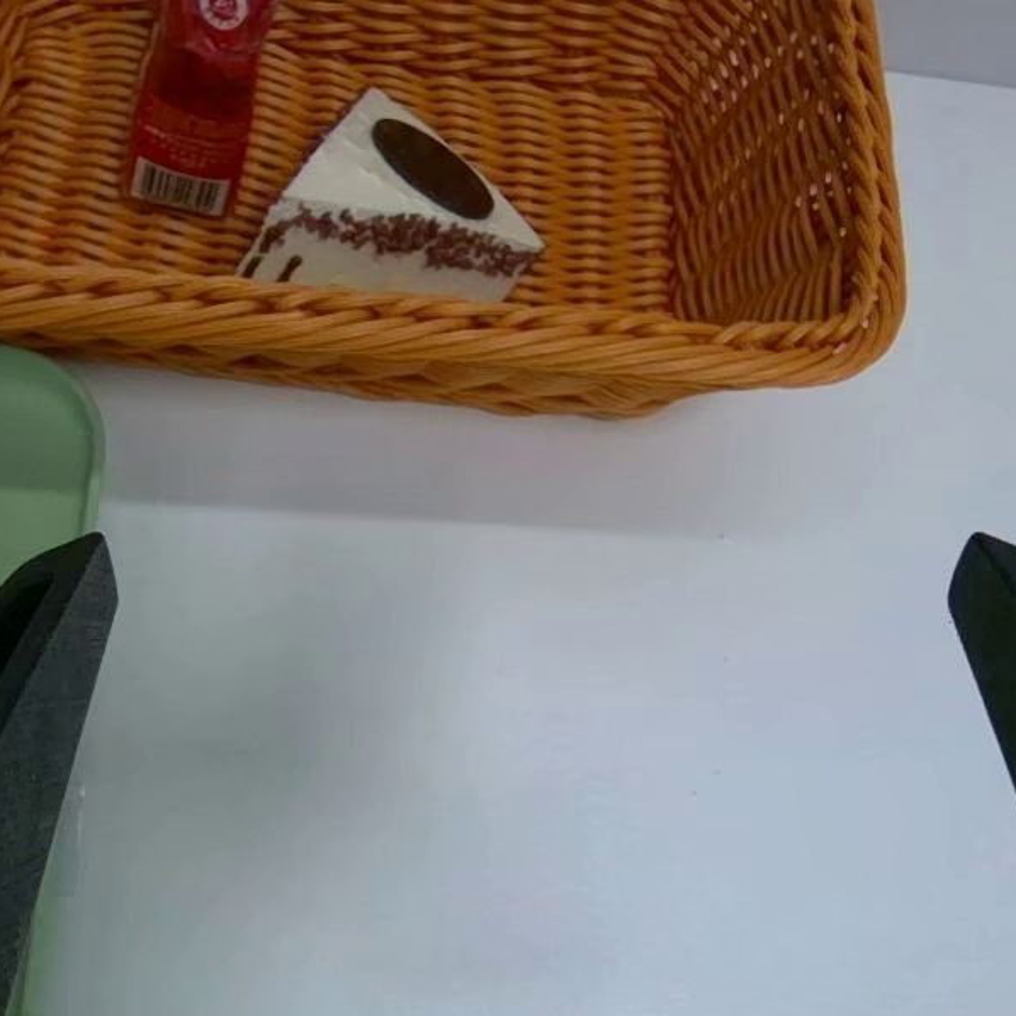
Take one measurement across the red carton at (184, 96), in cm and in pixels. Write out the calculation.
Physical size ≈ 3.1 cm
Opposite edges: (139, 88), (252, 110)
Size in the image = √((252 - 139)² + (110 - 88)²) = 115 px
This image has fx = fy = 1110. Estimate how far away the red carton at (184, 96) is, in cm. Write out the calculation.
Depth = focal length × physical size / size in the image = 1110 × 3.1 / 115 = 29.9 cm
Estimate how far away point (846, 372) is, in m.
0.280
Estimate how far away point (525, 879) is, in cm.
31.3
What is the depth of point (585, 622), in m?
0.341
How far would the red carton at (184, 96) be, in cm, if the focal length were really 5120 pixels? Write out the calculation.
Depth = focal length × physical size / size in the image = 5120 × 3.1 / 115 = 138.0 cm
